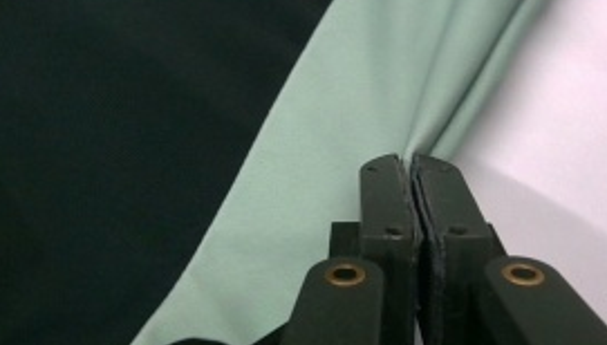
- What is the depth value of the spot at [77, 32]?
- ~6.5 in
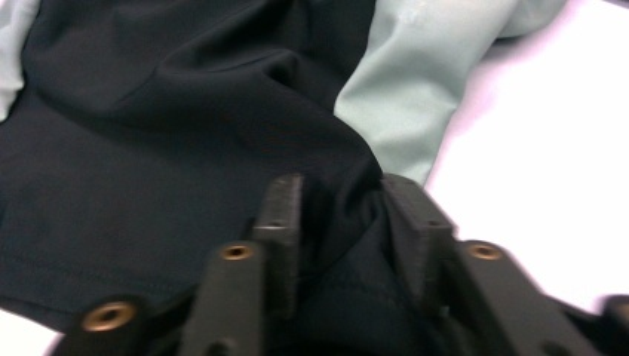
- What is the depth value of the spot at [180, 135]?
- ~4.8 in
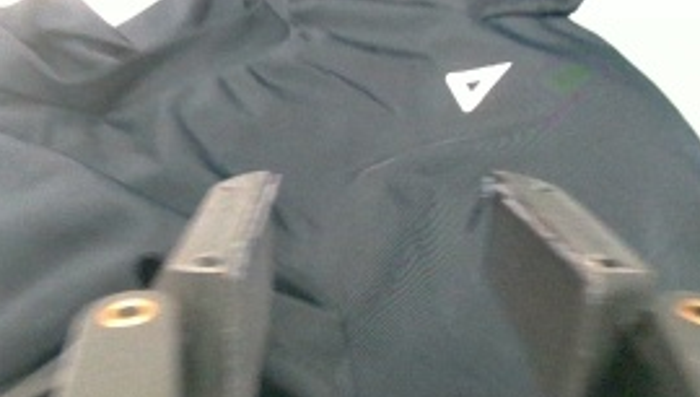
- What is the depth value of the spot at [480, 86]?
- ~8.2 in
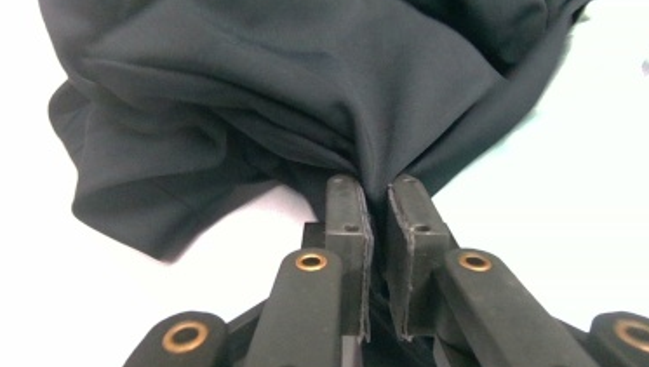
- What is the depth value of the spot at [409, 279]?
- ~3.1 in
